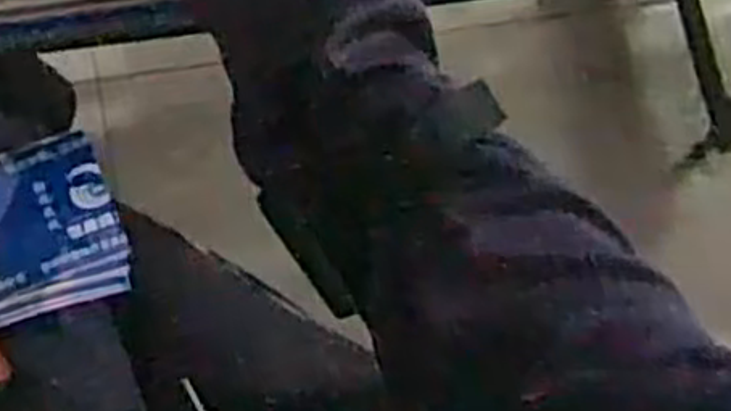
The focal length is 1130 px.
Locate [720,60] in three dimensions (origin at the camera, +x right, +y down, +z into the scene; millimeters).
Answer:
(403, -167, 1338)

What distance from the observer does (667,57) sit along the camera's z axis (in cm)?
138.7

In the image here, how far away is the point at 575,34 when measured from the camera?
1.41 m

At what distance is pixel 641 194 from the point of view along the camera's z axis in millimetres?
1426

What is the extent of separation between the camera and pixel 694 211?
56.15 inches

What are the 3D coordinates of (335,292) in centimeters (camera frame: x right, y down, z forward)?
(-1.4, 3.9, 51.1)

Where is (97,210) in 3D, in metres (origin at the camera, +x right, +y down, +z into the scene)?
(-0.144, 0.003, 0.598)

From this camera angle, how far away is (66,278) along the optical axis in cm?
58.9

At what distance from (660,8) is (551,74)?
5.78 inches

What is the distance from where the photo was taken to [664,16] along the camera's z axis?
1377 millimetres

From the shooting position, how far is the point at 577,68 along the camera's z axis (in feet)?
4.62

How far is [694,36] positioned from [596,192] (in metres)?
0.22

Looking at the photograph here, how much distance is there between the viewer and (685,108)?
1390 millimetres

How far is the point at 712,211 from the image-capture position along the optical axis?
1429mm
